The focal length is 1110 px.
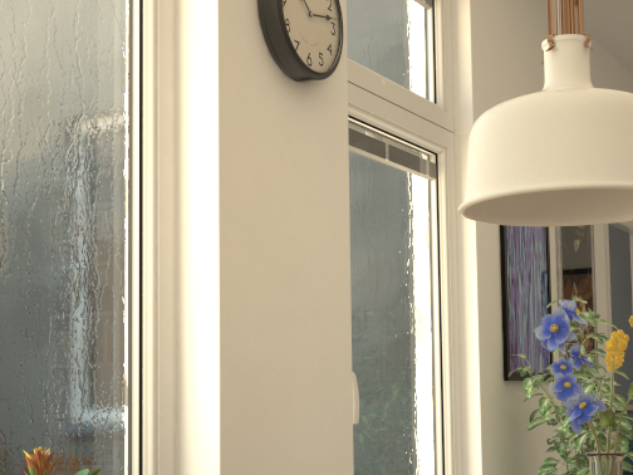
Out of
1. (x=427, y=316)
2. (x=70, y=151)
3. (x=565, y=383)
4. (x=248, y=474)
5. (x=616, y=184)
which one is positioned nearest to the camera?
(x=616, y=184)

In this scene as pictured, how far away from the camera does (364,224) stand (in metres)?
3.76

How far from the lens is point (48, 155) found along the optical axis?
8.56 ft

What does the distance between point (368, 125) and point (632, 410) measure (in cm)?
465

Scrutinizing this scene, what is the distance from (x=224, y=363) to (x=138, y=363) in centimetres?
21

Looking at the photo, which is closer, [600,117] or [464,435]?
[600,117]

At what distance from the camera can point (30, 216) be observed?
2542 mm

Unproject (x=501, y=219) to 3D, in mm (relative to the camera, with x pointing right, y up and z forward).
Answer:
(202, 20, 1210)

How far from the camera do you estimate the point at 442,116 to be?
430 cm

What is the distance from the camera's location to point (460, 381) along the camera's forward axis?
4.23 m

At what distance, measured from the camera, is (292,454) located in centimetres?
304

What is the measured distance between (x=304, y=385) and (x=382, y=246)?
2.83 feet

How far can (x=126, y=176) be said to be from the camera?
2832 mm

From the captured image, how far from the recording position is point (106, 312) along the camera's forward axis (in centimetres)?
272

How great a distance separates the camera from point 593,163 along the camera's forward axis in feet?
3.34

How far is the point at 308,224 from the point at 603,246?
2910 mm

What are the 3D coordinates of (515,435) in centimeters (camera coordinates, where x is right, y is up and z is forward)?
(81, -80, 446)

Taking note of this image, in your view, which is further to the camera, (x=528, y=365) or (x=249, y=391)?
(x=528, y=365)

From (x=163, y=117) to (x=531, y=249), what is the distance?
2.27 m

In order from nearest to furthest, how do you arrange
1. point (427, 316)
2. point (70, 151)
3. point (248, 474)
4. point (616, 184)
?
1. point (616, 184)
2. point (70, 151)
3. point (248, 474)
4. point (427, 316)

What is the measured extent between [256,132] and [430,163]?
1.35 meters

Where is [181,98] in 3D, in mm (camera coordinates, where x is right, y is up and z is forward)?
(-351, 361, 2962)

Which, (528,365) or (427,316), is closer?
(427,316)
